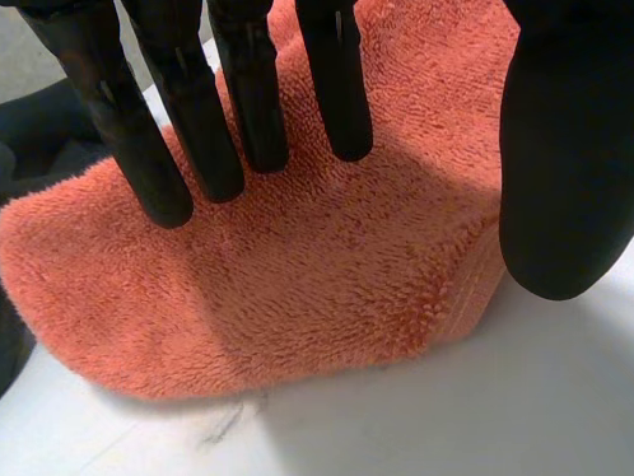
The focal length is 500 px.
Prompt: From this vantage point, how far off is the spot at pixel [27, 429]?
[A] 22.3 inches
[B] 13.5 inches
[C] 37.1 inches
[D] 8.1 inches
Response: [D]

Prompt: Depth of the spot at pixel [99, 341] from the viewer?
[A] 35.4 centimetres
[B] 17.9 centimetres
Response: [B]

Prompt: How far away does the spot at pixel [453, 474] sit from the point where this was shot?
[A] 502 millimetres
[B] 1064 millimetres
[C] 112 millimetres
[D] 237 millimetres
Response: [C]

